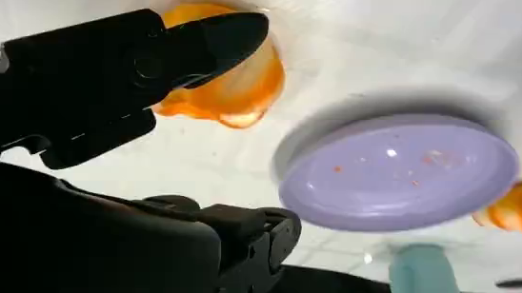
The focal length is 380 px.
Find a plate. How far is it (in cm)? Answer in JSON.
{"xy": [395, 173], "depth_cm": 35.8}
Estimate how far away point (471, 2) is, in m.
0.214
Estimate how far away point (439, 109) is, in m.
0.289
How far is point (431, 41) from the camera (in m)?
0.237
